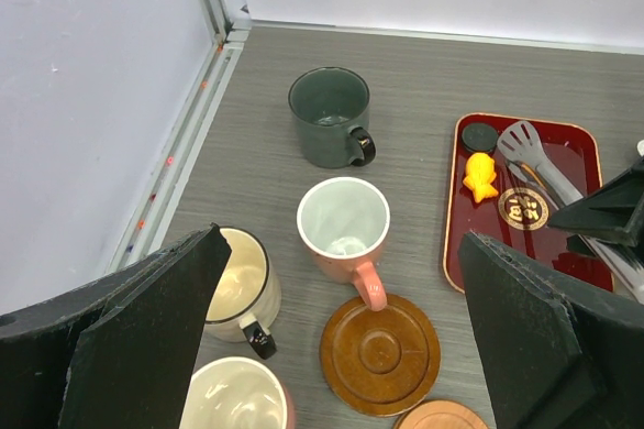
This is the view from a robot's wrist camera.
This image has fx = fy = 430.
Would pushing the black round sweet to the left, as seen from the camera, move it toward the dark mug located at (329,98)? yes
Drag the black round sweet horizontally toward the nearest side edge of the frame. Which of its sides is at the back, left or right? left
